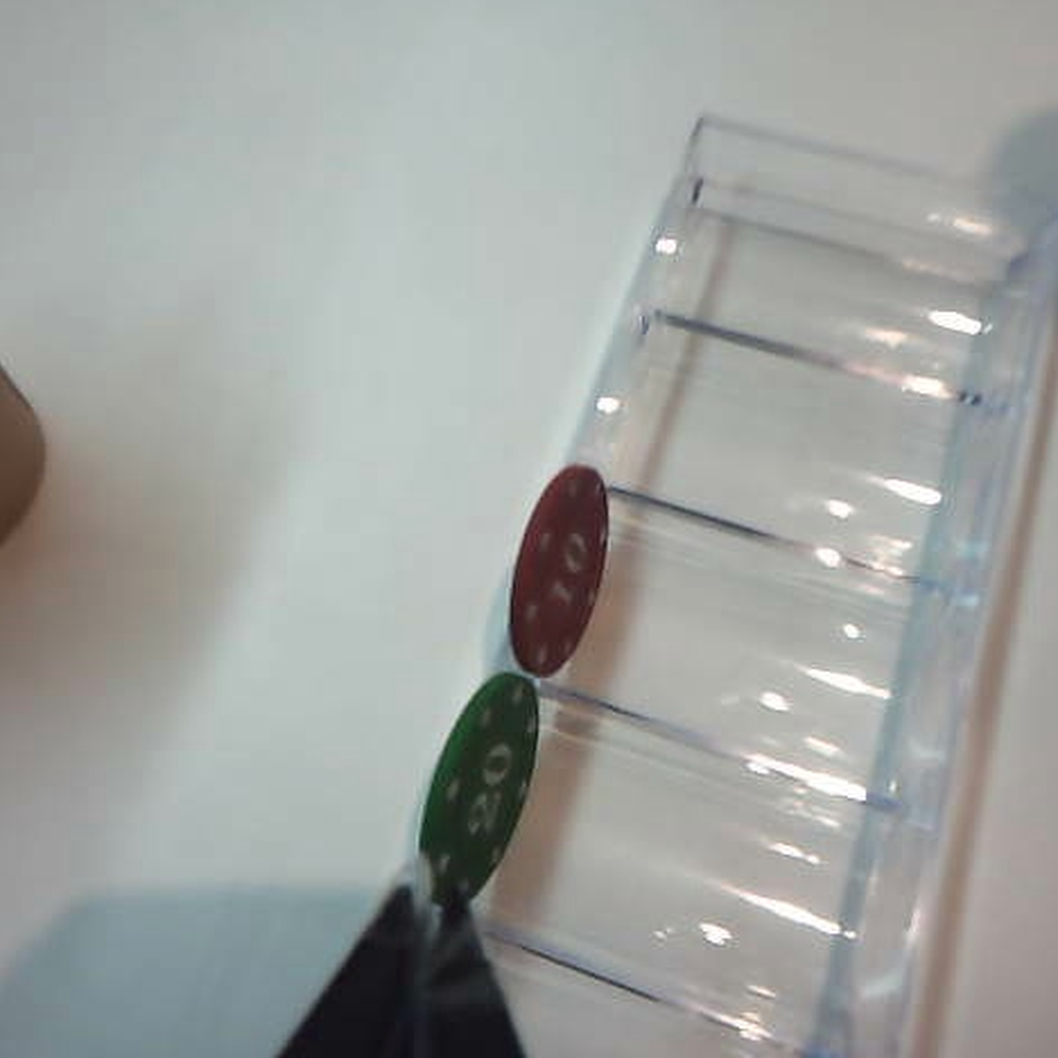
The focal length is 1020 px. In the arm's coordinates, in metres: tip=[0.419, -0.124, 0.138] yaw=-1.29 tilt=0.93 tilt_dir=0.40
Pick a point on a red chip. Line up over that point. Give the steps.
Red chip: pixel (561, 550)
Where the gripper would land: (548, 949)
Gap right in the picture ≈ 0.006 m
Gap up in the picture ≈ 0.062 m
Picture right, in the arm's axes = (cos(yaw), sin(yaw)) = (cos(-1.29), sin(-1.29)) = (0.277, -0.961)
Picture up, in the arm's axes = (-sin(yaw), cos(yaw)) = (0.961, 0.277)
Move = gap right × picture right + gap up × picture up = 0.006 × (0.277, -0.961) + 0.062 × (0.961, 0.277) = (0.061, 0.011) m
New position = tip + move = (0.419, -0.124) + (0.061, 0.011) = (0.480, -0.113) m
Length of the move = √(0.061² + 0.011²) = 0.062 m
Lined up to begin with (within 0.02 m)? 0.062 ≥ 0.02, so no
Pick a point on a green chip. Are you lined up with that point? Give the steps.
Green chip: pixel (487, 762)
Where the gripper would land: (548, 949)
Gap right in the picture ≈ -0.006 m
Gap up in the picture ≈ 0.027 m
Picture right, in the arm's axes = (cos(yaw), sin(yaw)) = (cos(-1.29), sin(-1.29)) = (0.277, -0.961)
Picture up, in the arm's axes = (-sin(yaw), cos(yaw)) = (0.961, 0.277)
Move = gap right × picture right + gap up × picture up = -0.006 × (0.277, -0.961) + 0.027 × (0.961, 0.277) = (0.024, 0.013) m
New position = tip + move = (0.419, -0.124) + (0.024, 0.013) = (0.443, -0.111) m
Length of the move = √(0.024² + 0.013²) = 0.027 m
Lined up (within 0.02 m)? 0.027 ≥ 0.02, so no
